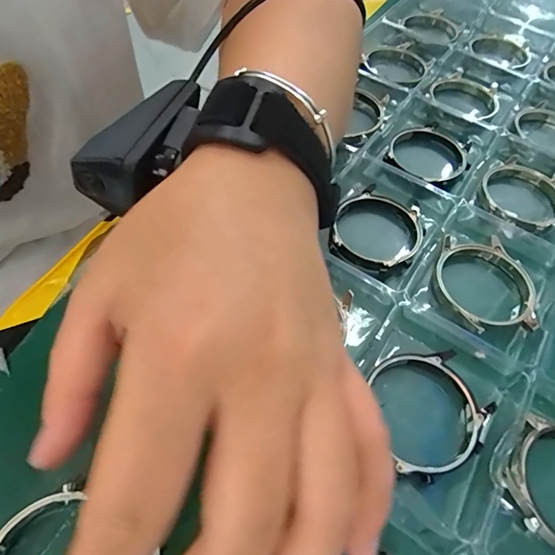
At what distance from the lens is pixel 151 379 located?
0.099 metres

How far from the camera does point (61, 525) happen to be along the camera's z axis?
0.478 ft

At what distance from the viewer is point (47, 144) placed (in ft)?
0.743

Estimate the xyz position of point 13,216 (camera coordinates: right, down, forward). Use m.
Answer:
(-0.149, -0.034, 0.244)

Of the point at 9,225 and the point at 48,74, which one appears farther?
the point at 9,225

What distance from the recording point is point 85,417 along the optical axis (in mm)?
134

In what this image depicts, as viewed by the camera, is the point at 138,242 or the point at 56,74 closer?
the point at 138,242

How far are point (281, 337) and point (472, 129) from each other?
229mm

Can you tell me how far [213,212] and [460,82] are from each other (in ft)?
0.806

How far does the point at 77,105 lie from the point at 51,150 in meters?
0.029

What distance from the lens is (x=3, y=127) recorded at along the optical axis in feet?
0.642

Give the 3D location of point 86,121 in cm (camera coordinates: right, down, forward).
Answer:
(-10.4, -8.5, 23.2)

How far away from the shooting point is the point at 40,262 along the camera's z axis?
11.14 inches

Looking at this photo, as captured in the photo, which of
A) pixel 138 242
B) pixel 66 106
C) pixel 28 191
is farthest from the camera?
pixel 28 191

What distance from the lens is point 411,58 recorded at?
30.6cm

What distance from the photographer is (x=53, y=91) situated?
206 mm

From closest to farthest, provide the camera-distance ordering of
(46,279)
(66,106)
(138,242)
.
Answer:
(138,242), (46,279), (66,106)

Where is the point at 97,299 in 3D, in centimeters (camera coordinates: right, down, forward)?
(-5.6, 0.7, 13.4)

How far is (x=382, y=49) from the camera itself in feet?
1.032

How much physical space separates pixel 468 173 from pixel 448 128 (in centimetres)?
4.1

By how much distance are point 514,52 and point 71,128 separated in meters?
0.323

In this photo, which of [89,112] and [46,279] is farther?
[89,112]

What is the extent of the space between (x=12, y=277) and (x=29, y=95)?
124 millimetres
